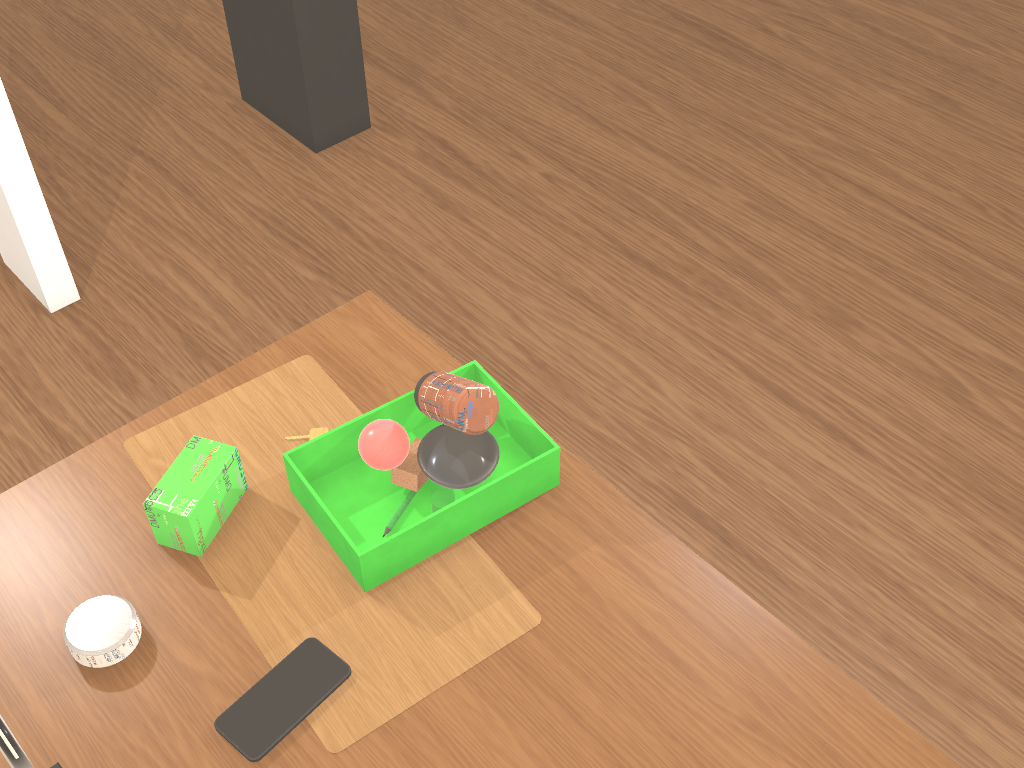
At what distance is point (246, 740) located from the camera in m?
1.320

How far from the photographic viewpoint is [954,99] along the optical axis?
3.425 metres

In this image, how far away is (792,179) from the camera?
3.161 m

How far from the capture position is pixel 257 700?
135.5cm

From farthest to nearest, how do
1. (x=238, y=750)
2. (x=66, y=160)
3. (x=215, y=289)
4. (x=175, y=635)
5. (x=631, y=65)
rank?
(x=631, y=65)
(x=66, y=160)
(x=215, y=289)
(x=175, y=635)
(x=238, y=750)

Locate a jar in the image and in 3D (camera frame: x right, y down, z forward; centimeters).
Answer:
[457,402], at (-6.9, 2.3, 148.5)

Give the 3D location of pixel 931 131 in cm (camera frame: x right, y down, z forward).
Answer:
(117.7, -70.9, 331.2)

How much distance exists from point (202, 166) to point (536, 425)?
2000mm

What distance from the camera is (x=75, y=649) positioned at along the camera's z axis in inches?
54.23

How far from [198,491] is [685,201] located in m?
1.930

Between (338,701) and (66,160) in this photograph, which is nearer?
(338,701)

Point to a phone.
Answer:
(282, 699)

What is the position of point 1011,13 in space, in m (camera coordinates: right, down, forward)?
(1.597, -1.184, 3.772)

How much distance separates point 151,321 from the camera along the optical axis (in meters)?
2.794

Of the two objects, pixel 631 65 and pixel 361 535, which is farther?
pixel 631 65

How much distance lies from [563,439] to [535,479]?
0.978 m

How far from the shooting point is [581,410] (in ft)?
8.452

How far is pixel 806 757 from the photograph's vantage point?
1309 mm

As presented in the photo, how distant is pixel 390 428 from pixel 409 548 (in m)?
0.158
